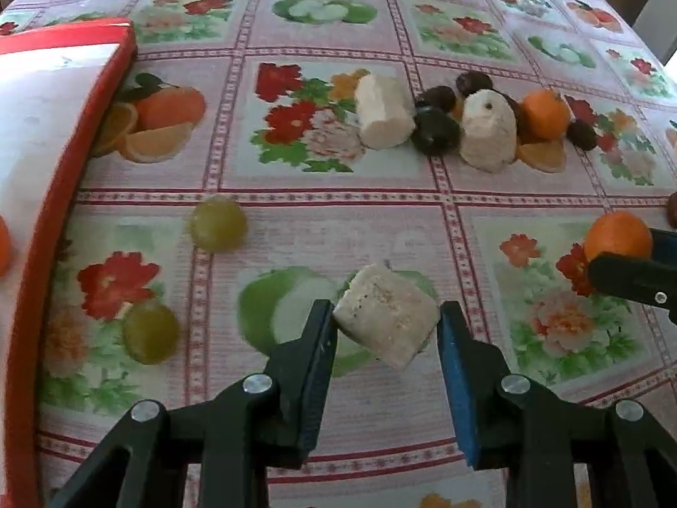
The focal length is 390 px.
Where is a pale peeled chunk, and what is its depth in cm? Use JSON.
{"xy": [388, 321], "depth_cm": 10.9}
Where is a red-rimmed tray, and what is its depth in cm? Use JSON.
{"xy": [60, 189], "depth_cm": 12.6}
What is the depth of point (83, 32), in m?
0.184
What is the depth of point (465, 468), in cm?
12.4
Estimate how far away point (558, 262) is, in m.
0.194
